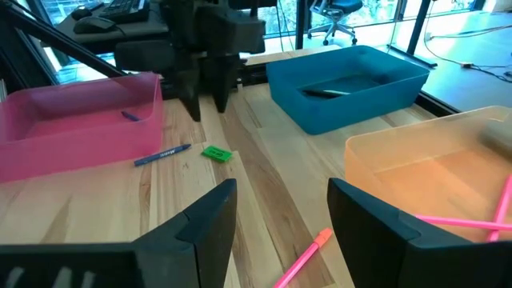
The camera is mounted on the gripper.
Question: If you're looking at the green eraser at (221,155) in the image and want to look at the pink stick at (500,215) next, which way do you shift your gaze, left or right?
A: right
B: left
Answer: A

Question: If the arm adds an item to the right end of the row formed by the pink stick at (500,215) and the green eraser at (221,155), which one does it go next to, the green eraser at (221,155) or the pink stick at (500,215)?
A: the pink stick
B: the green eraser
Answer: A

